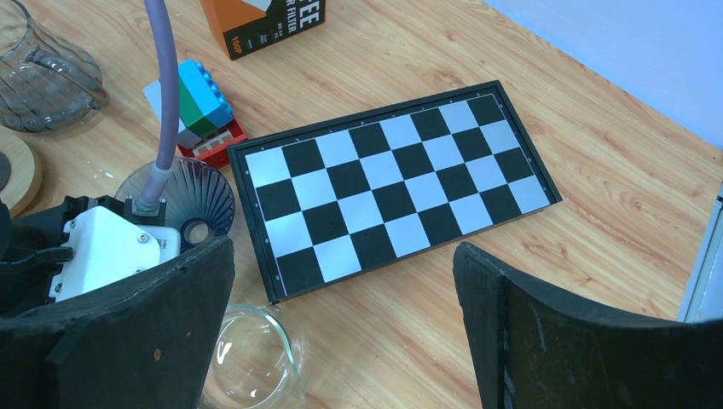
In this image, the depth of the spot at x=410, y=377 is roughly 347 millimeters.
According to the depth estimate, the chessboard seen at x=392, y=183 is 369 millimeters from the camera.
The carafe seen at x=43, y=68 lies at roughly 315 millimeters from the camera.
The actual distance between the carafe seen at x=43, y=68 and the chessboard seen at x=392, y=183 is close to 328 millimeters.
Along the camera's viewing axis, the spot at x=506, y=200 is 379 millimeters out.
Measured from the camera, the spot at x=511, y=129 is 409 millimeters away.
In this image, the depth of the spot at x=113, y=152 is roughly 382 millimeters.
